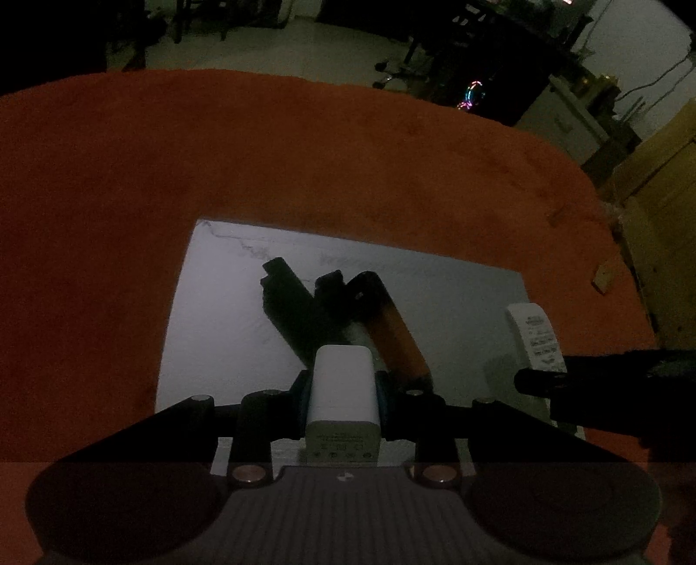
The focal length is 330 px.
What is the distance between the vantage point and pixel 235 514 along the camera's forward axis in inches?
1.86

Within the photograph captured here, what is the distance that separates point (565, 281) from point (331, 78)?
1660 mm

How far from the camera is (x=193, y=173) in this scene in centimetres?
34.5

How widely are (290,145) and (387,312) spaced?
300 mm

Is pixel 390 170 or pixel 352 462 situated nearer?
pixel 352 462

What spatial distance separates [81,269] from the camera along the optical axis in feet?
0.841

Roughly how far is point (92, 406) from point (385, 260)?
30.3cm

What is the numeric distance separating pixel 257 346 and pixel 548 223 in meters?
0.567

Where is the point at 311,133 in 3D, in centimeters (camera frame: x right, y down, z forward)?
(-5.0, -26.2, 43.5)

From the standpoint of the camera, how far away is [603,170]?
2.339 ft

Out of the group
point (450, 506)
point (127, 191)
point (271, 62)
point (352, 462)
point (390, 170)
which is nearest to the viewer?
point (450, 506)

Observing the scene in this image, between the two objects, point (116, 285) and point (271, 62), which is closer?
point (116, 285)

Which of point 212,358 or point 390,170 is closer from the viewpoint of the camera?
point 212,358

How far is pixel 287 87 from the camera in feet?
1.582

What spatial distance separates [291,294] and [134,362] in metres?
0.155

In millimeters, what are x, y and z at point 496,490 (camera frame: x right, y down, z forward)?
(29, 35, 51)

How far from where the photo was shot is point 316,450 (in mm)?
112

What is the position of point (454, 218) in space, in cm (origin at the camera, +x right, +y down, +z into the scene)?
(15.6, -13.1, 43.8)

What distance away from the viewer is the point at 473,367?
0.286 metres

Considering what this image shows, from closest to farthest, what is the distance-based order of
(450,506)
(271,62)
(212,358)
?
(450,506) → (212,358) → (271,62)

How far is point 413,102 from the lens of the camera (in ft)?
1.843

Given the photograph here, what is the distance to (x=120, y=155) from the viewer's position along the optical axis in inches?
12.87

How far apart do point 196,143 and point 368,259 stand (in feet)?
0.956
